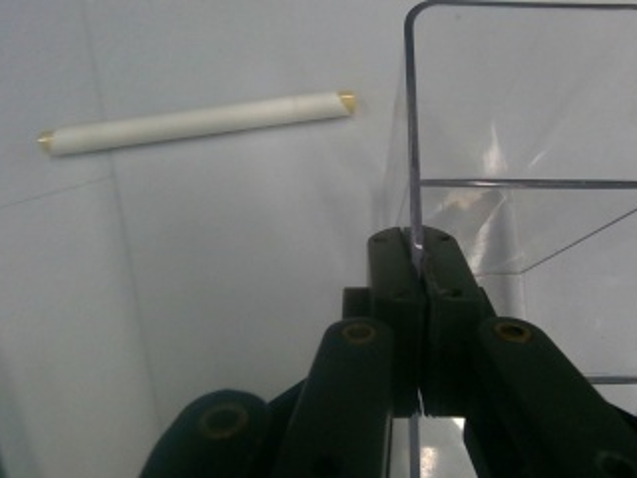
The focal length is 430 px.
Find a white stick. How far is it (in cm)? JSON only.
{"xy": [96, 136], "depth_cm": 19.7}
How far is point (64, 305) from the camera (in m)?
0.187
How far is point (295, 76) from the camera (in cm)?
22.0
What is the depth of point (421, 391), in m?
0.081
